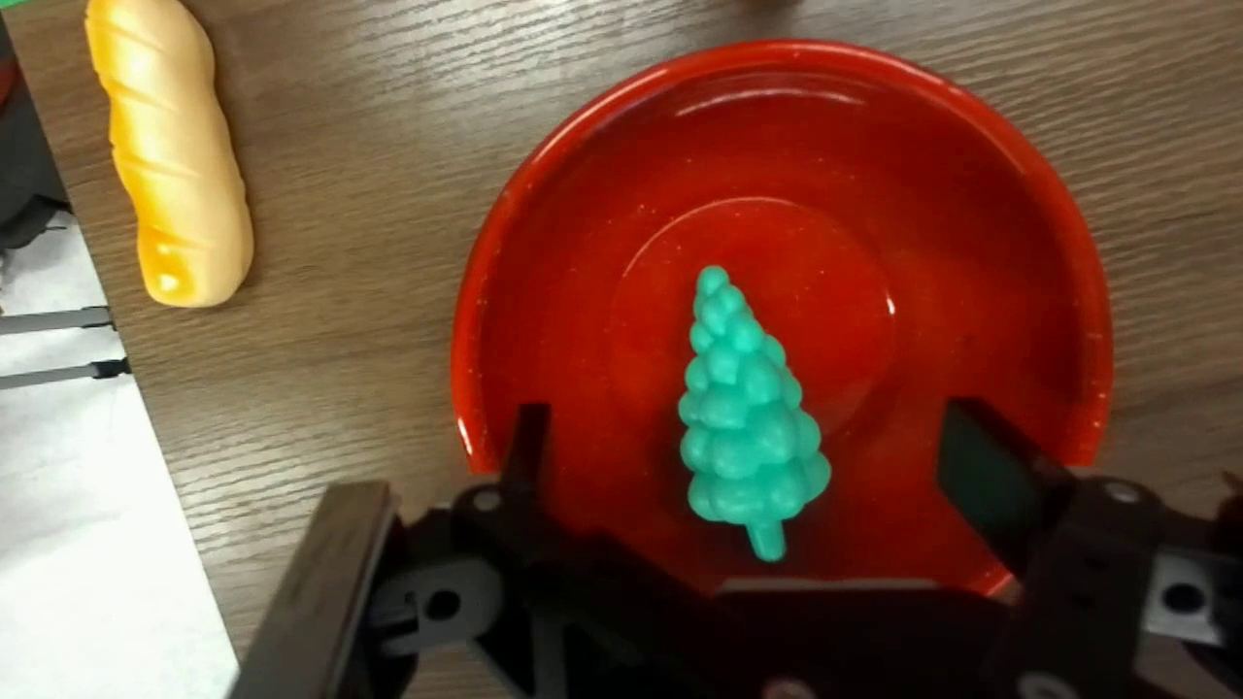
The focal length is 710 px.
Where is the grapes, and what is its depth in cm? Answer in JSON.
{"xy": [753, 431], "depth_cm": 21.2}
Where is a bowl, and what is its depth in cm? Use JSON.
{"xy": [777, 56], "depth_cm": 16.7}
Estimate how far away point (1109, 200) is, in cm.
21.8
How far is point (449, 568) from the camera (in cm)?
10.9
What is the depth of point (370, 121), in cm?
23.6
